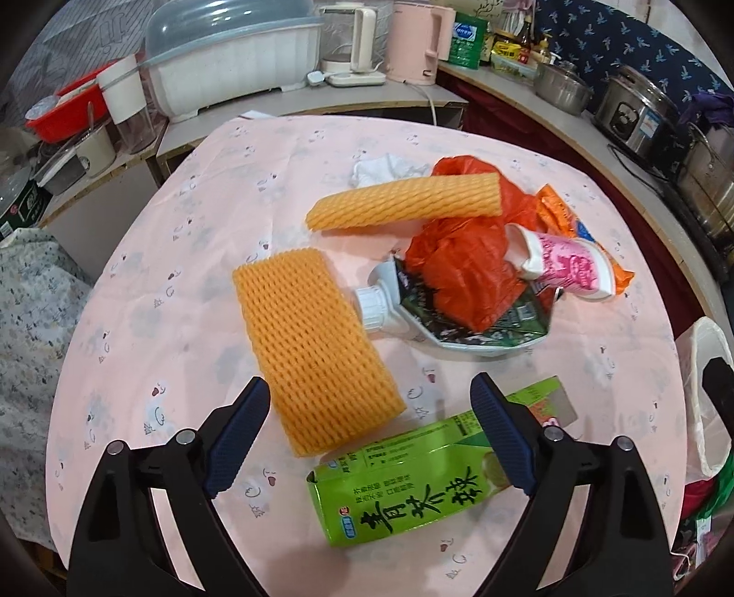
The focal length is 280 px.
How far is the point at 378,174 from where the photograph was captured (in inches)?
10.40

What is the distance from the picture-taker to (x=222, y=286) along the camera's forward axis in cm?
19.8

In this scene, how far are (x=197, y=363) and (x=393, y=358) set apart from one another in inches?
5.29

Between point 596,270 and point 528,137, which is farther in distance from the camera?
point 528,137

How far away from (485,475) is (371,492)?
0.060 m

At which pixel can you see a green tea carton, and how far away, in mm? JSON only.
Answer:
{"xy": [431, 478], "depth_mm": 121}

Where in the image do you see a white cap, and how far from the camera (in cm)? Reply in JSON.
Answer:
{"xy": [381, 308], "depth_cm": 15.8}

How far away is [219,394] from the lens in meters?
0.156

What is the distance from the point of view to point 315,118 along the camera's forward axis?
0.362m

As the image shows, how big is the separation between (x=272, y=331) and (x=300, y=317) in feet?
0.065

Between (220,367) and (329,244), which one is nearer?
(220,367)

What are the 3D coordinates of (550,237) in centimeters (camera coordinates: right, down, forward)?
(13.3, -4.4, 17.2)

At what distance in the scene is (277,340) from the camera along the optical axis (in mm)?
164

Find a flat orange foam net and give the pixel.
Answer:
(317,354)

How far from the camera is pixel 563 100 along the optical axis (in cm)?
48.5

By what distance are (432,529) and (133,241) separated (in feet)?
1.203

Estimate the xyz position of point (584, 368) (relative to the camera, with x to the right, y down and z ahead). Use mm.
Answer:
(174, 57, 173)

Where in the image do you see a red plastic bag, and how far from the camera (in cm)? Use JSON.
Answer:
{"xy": [464, 267], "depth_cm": 13.8}

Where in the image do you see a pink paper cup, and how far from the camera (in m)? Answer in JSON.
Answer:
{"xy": [569, 267], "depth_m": 0.157}

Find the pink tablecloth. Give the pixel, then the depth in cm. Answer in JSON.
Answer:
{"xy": [184, 257], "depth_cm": 21.3}

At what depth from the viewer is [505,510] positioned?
12.2 cm

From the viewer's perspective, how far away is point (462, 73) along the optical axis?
53.9cm
